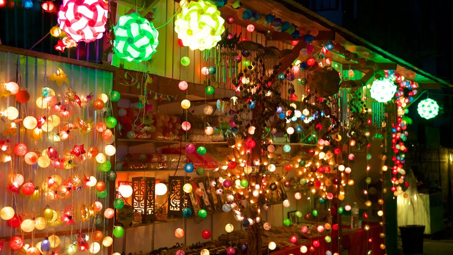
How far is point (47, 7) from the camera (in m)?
3.148
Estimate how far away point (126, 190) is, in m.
4.344
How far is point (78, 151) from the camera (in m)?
3.371
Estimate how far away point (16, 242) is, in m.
2.945
